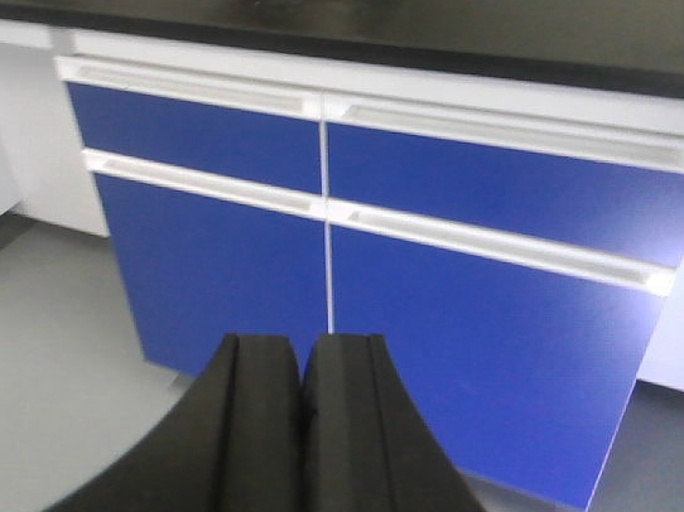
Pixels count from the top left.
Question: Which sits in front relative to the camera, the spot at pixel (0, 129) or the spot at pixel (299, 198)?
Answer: the spot at pixel (299, 198)

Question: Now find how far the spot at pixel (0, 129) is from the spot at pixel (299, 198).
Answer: around 104.8 cm

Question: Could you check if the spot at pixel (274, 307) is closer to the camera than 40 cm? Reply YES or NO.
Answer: NO

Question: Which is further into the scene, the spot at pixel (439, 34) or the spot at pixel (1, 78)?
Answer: the spot at pixel (1, 78)

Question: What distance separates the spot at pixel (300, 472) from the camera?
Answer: around 8.4 cm

